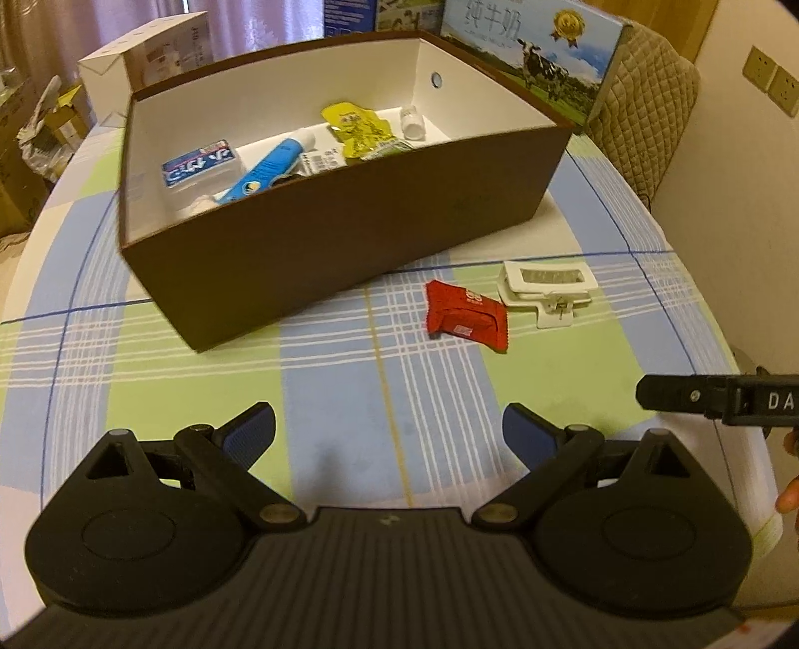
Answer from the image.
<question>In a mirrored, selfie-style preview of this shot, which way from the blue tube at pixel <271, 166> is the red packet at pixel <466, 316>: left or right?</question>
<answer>left</answer>
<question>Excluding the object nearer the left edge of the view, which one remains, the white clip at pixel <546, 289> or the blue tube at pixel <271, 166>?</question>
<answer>the white clip</answer>
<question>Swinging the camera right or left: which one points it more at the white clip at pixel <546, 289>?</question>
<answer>right</answer>
